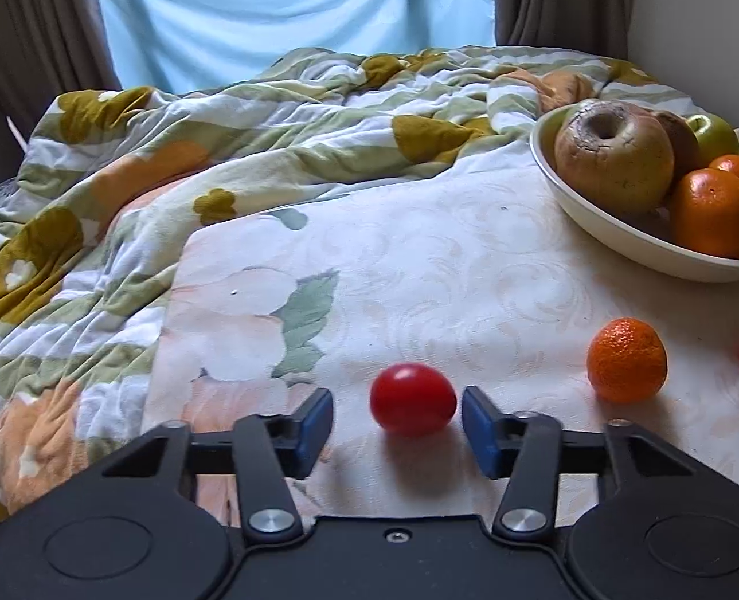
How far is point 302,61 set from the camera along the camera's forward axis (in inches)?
38.64

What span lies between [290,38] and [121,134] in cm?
71.8

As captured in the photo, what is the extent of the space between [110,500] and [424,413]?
0.350 feet

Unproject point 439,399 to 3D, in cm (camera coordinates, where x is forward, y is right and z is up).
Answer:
(14.5, 2.4, -3.5)

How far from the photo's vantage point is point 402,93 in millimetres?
843

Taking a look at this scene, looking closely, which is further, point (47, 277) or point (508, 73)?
point (508, 73)

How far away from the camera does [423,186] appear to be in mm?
273

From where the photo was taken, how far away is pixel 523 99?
2.118ft

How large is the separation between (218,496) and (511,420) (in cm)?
11.6

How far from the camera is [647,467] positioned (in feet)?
0.248

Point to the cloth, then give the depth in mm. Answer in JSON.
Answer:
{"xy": [454, 267], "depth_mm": 218}

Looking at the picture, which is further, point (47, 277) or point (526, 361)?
point (47, 277)

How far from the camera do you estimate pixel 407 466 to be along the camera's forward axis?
5.91 inches

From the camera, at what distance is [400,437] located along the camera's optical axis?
6.24 inches

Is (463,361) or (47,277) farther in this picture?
(47,277)

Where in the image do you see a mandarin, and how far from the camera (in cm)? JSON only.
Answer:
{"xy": [626, 360], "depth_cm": 13.5}

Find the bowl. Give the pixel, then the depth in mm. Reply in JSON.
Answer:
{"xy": [655, 243], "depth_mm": 162}

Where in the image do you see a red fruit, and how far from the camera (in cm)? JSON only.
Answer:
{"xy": [414, 399], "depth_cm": 14.4}

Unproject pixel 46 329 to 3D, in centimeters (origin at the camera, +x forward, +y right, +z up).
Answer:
(50.9, -48.9, -4.3)

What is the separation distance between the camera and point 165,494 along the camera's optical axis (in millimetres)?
65

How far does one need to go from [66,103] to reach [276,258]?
896 mm
